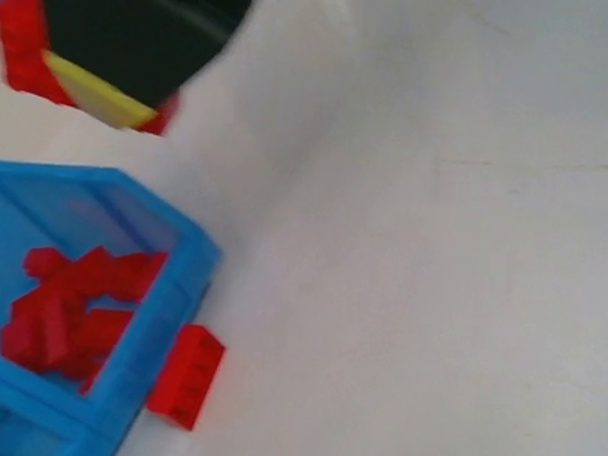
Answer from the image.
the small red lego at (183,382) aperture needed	3.4 cm
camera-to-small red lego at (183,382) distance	37.2 cm
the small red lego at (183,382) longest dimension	6.2 cm
